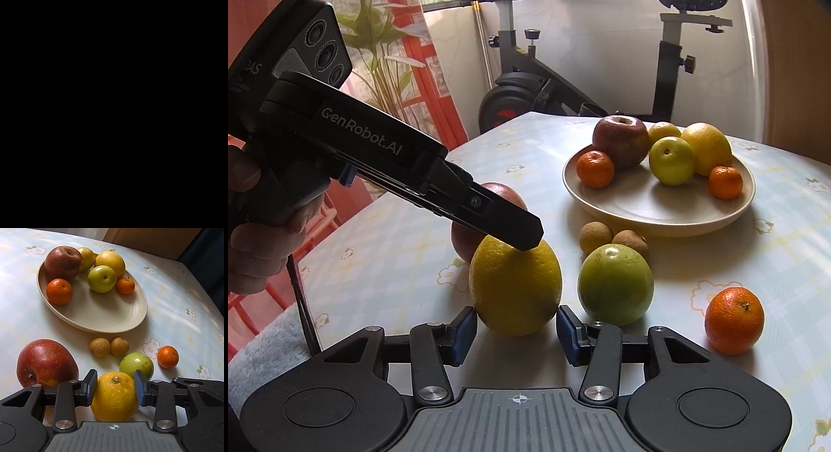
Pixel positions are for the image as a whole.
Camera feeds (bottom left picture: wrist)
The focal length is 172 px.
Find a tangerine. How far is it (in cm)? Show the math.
Pixel: (168, 357)
Endpoints: (167, 345), (167, 369)
Size in the image = 369 - 345 = 24 px
Physical size: about 3.8 cm
Depth = focal length * physical size / size in the image = 172 * 3.8 / 24 = 27.2 cm
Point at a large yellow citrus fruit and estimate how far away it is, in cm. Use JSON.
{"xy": [115, 398], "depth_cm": 12.5}
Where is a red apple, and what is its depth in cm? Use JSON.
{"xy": [47, 361], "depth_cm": 13.8}
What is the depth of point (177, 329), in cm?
35.3
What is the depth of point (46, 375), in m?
0.133
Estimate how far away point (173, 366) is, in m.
0.265
